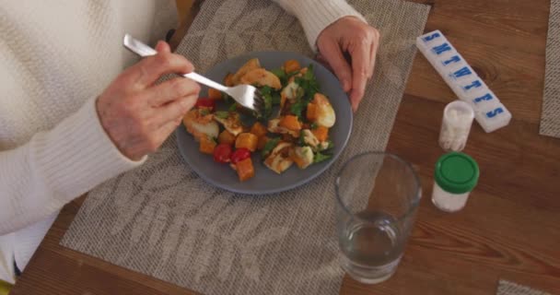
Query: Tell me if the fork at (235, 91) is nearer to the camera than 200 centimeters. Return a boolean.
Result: True
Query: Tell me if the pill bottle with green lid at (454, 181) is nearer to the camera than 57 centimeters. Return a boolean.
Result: False
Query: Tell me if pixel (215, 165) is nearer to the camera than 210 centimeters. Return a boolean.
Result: True
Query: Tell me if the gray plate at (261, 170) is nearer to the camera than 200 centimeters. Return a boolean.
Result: True
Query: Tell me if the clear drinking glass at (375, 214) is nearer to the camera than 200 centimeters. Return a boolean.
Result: True
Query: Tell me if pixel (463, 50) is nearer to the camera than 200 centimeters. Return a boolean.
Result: True
